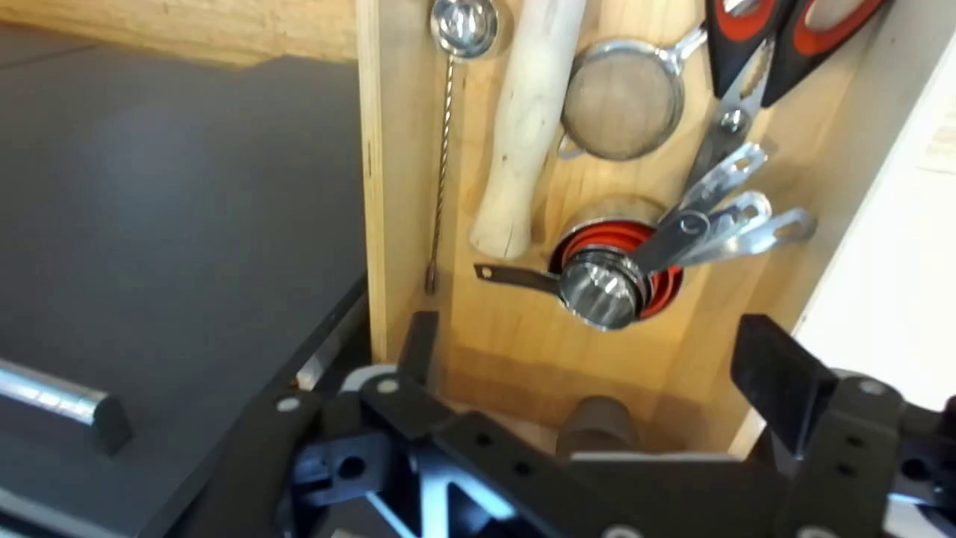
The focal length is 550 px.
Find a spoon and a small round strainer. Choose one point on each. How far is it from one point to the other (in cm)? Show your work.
Spoon: pixel (446, 126), depth ≈ 39.0 cm
Small round strainer: pixel (622, 101), depth ≈ 34.0 cm
Gap in the image plane ≈ 11.3 cm
Depth gap = 39.0 - 34.0 = 5.0 cm
Total distance = √(gap in the image plane² + depth gap²) = √(11.3² + 5.0²) = 12.4 cm
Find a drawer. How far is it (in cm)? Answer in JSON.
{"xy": [371, 187], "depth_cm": 33.0}
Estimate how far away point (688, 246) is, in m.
0.330
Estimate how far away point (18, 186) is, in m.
0.573
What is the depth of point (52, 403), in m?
0.270
